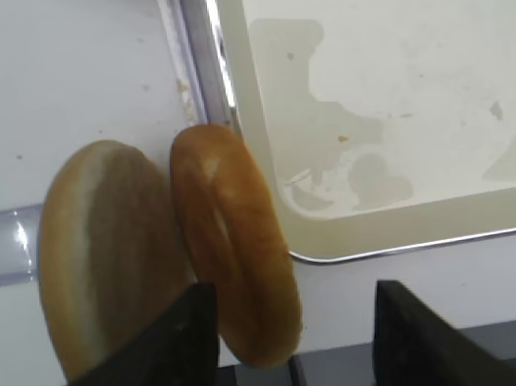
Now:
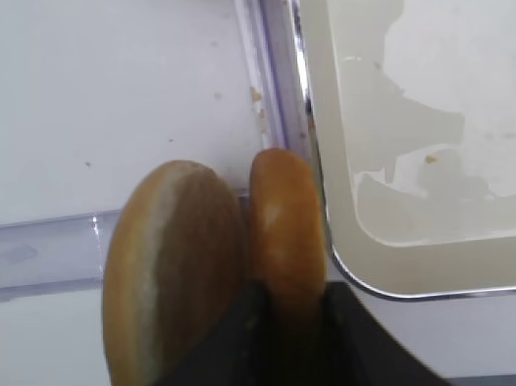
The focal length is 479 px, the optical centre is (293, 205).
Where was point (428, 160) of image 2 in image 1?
[340, 139]
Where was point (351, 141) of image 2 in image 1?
[271, 127]
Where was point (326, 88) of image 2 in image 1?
[245, 79]
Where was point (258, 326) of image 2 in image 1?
on the gripper
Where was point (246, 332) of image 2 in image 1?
on the gripper
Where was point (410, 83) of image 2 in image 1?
[318, 74]
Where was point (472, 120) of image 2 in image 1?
[373, 106]
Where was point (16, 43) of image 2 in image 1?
out of view
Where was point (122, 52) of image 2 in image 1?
[51, 48]
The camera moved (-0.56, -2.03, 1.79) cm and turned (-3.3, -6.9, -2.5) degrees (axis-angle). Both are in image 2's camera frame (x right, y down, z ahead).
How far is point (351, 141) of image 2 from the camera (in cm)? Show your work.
Match in image 1: (271, 127)
Lens distortion: small
Without the rotation = (271, 127) rotated by (3.3, 6.9, 2.5) degrees = (333, 99)
Shift in y = 99 − 141 = -42 px
Pixels from centre = 99 − 205 = -106 px
Depth = (focal length × move down − pixels from centre × move ahead) / shift = (479 × (-2.03) − (-106) × 1.79) / (-42) = (-972.37 − (-189.74)) / (-42) = -782.63 / (-42) = 18.6 cm
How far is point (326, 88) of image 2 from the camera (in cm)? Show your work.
Match in image 1: (245, 79)
Lens distortion: small
Without the rotation = (245, 79) rotated by (3.3, 6.9, 2.5) degrees = (309, 49)
Shift in y = 49 − 88 = -39 px
Pixels from centre = 49 − 205 = -156 px
Depth = (focal length × move down − pixels from centre × move ahead) / shift = (479 × (-2.03) − (-156) × 1.79) / (-39) = (-972.37 − (-279.24)) / (-39) = -693.13 / (-39) = 17.8 cm
